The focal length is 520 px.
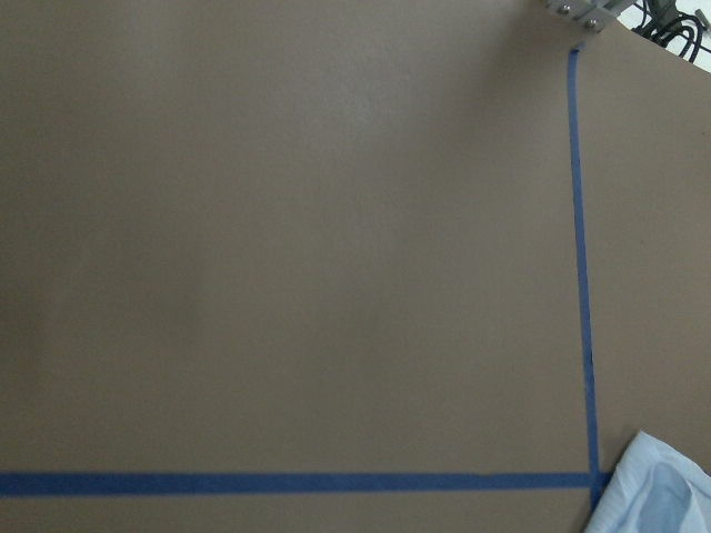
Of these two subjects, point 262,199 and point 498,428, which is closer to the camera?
point 262,199

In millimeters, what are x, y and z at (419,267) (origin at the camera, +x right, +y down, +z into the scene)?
(39, -2, 317)

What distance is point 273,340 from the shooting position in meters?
0.268

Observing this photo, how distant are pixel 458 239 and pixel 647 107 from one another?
0.263 metres

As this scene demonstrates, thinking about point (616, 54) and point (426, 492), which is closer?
point (426, 492)

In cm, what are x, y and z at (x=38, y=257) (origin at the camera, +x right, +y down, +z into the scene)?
(-14.1, -0.6, 22.9)

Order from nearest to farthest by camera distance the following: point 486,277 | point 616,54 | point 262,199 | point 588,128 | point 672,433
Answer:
1. point 262,199
2. point 486,277
3. point 672,433
4. point 588,128
5. point 616,54

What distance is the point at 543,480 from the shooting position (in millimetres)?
325

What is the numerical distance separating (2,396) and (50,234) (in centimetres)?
7.2

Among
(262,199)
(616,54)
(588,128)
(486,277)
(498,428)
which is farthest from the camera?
(616,54)

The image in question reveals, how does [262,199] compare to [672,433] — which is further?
[672,433]

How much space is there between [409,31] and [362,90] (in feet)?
0.216

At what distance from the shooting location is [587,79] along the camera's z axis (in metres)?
0.430

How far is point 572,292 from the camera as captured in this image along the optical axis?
1.216 feet

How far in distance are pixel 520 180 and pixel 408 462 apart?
8.27 inches

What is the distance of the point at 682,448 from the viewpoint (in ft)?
1.277

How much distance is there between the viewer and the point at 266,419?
0.258 metres

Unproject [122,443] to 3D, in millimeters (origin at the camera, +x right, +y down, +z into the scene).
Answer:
(-103, 77, 228)

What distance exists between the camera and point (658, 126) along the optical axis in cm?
46.2

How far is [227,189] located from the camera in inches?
10.76

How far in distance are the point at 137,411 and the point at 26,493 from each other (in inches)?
2.01

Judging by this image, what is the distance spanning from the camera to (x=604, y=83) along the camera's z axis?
440 mm

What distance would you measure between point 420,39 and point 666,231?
26.3 cm
